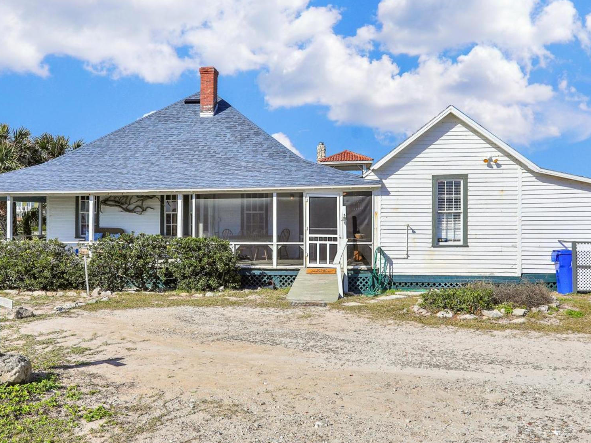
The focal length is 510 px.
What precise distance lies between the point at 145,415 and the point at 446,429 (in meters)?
2.99

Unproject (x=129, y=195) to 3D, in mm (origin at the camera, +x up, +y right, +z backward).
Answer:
(944, -5936, -17911)

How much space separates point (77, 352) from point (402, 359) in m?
4.94

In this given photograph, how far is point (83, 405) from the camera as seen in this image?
5.40m

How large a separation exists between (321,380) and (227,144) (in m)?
14.9

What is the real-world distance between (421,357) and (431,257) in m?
8.21

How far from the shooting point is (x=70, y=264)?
606 inches

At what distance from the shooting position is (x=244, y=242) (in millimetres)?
17392

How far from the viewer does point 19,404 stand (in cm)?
537

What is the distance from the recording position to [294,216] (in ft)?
64.2

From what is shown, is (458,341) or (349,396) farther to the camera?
(458,341)

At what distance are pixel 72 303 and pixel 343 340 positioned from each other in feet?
25.6

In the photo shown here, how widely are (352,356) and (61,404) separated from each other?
4.07 m

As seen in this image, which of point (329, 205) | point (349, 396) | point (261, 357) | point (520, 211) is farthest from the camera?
point (329, 205)

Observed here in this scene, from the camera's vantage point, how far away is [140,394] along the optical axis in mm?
5768

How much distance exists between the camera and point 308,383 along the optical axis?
6.22 meters

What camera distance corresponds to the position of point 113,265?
1531cm

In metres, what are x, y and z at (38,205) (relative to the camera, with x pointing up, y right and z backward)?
(0.72, -11.70, -22.75)

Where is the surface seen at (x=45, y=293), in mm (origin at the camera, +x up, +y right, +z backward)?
(-2143, -7502, -14997)

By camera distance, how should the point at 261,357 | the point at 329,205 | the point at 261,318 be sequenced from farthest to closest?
the point at 329,205
the point at 261,318
the point at 261,357

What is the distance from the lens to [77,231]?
19.0 metres

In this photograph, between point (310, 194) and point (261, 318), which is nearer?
point (261, 318)

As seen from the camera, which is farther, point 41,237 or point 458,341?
point 41,237
